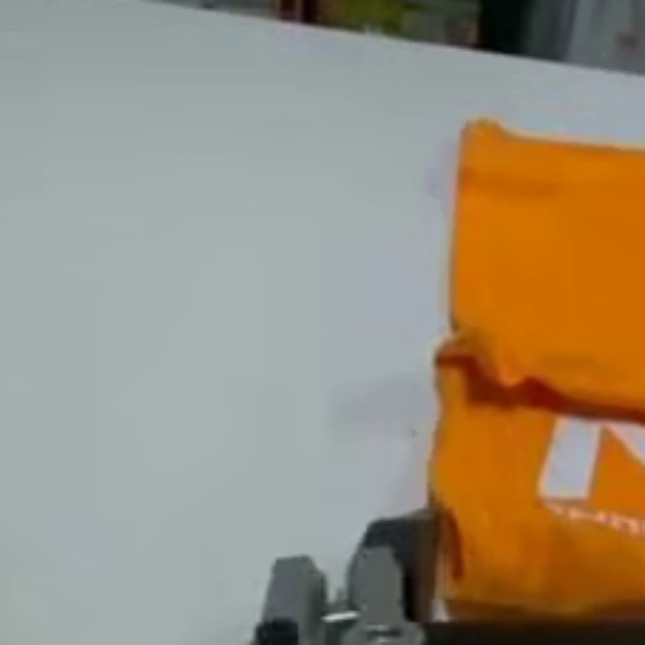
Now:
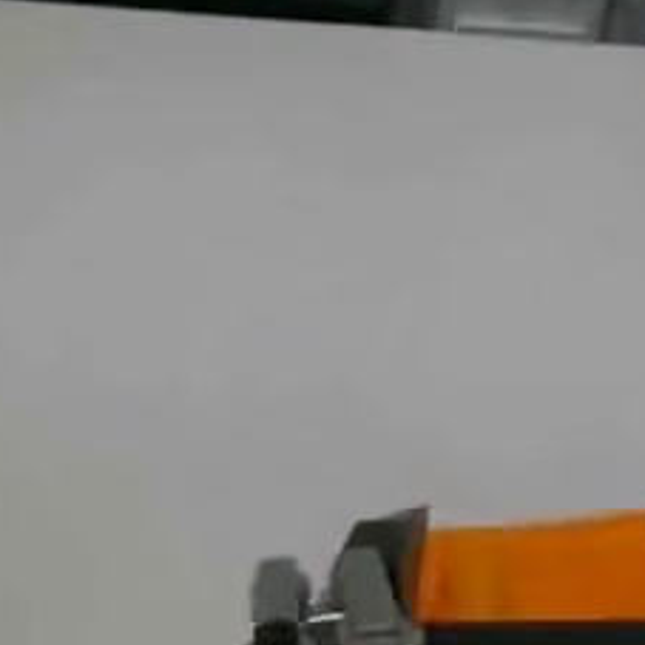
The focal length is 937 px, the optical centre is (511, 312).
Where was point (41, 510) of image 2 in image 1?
[100, 394]
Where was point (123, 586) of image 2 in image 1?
[168, 469]
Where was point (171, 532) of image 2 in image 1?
[227, 430]
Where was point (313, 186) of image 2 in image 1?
[418, 167]
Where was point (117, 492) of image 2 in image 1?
[179, 389]
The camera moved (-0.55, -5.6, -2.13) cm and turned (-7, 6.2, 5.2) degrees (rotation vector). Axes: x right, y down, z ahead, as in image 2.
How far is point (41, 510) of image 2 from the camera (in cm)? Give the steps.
In image 1: (100, 394)
Lens distortion: small
With the camera's turn undone = (100, 394) rotated by (7, -6.2, -5.2) degrees = (-20, 324)
Parallax in y = 324 - 510 = -186 px
Pixels from centre = 324 - 312 = 12 px
Depth = (focal length * move down - pixels from centre * move ahead) / parallax = (937 * (-5.6) - 12 * (-2.13)) / (-186) = (-5247.2 - (-25.56)) / (-186) = -5221.64 / (-186) = 28.1 cm
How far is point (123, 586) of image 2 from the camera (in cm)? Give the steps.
In image 1: (168, 469)
Lens distortion: small
With the camera's turn undone = (168, 469) rotated by (7, -6.2, -5.2) degrees = (65, 394)
Parallax in y = 394 - 586 = -192 px
Pixels from centre = 394 - 312 = 82 px
Depth = (focal length * move down - pixels from centre * move ahead) / parallax = (937 * (-5.6) - 82 * (-2.13)) / (-192) = (-5247.2 - (-174.66)) / (-192) = -5072.54 / (-192) = 26.4 cm
